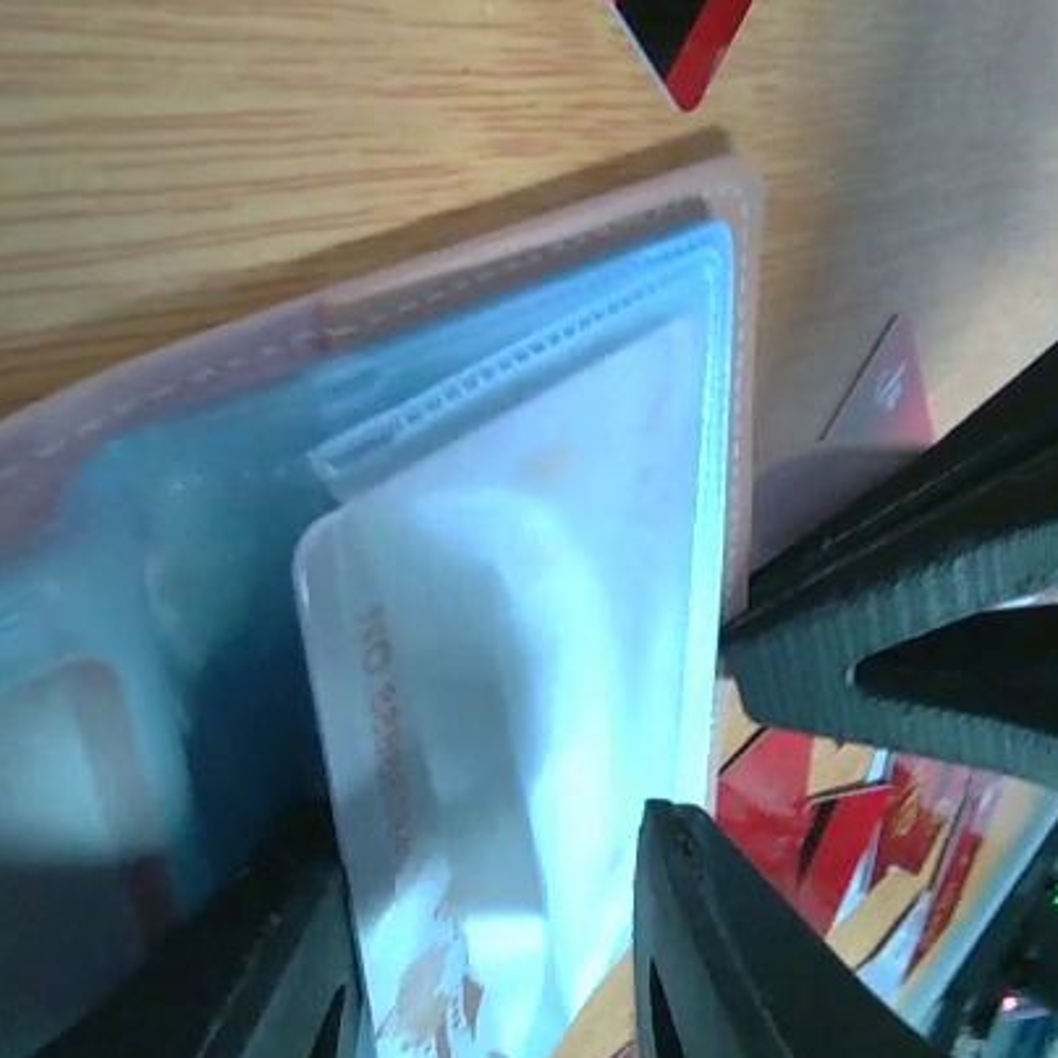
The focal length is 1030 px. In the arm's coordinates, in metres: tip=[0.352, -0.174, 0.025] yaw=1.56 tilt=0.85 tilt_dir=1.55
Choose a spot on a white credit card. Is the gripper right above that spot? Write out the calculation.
White credit card: at (501, 661)
Going straight down, the gripper lands at: (452, 826)
Gap right in the image ≈ 0.009 m
Gap up in the image ≈ 0.014 m
Image right, in the arm's axes = (cos(yaw), sin(yaw)) = (cos(1.56), sin(1.56)) = (0.011, 1.000)
Image up, in the arm's axes = (-sin(yaw), cos(yaw)) = (-1.000, 0.011)
Move = gap right × image right + gap up × image up = 0.009 × (0.011, 1.000) + 0.014 × (-1.000, 0.011) = (-0.014, 0.009) m
Target = tip + move = (0.352, -0.174) + (-0.014, 0.009) = (0.338, -0.165) m
Distance to move = √((-0.014)² + 0.009²) = 0.017 m
Lined up (within 0.02 m)? 0.017 < 0.02, so yes
